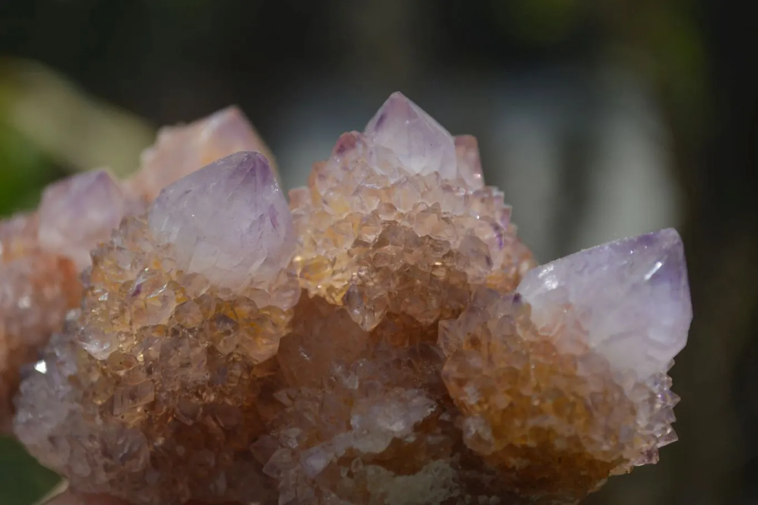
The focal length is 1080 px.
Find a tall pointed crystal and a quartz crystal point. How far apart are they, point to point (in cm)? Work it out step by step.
Tall pointed crystal: pixel (620, 298), depth ≈ 10.9 cm
Quartz crystal point: pixel (573, 366), depth ≈ 10.9 cm
Offset across the image ≈ 0.8 cm
Depth offset = 10.9 - 10.9 = 0.0 cm
Total distance = √(offset across the image² + depth offset²) = √(0.8² + 0.0²) = 0.8 cm
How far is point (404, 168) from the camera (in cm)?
11.8
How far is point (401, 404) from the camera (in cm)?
11.2
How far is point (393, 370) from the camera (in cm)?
11.5
